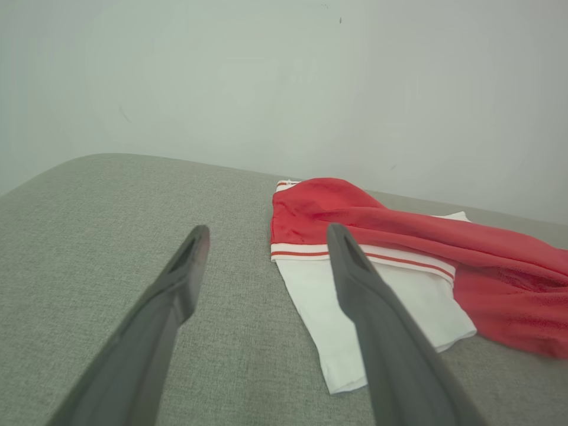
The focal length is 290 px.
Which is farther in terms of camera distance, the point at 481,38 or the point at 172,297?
the point at 481,38

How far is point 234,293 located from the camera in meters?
0.228

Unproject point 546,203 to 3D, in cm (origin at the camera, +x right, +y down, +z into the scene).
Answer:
(61.3, -2.3, 68.2)

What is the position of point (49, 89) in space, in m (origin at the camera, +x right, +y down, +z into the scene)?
(-0.486, -0.259, 0.552)

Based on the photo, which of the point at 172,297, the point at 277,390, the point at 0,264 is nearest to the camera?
the point at 172,297

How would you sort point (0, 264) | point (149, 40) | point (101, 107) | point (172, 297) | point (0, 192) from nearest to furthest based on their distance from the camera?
point (172, 297), point (0, 264), point (149, 40), point (101, 107), point (0, 192)

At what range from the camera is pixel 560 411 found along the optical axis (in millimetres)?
196

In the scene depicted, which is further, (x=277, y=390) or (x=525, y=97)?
(x=525, y=97)

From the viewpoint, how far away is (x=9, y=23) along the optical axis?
0.497 m

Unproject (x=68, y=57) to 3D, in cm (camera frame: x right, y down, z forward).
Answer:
(-42.4, -30.9, 52.8)

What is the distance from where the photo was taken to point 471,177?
0.654m

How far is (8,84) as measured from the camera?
0.544m

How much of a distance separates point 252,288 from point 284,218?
8.4 centimetres

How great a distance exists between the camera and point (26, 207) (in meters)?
0.290

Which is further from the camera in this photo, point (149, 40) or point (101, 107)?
point (101, 107)

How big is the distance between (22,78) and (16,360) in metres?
0.650

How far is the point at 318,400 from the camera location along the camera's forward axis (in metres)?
0.175

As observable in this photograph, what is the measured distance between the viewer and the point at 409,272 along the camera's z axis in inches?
9.94

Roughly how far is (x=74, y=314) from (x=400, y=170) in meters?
0.633

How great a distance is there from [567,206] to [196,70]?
885 mm

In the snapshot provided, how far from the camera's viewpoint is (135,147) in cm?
61.1

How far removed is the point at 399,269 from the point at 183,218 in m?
0.219

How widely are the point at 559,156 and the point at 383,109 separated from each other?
40.7 centimetres
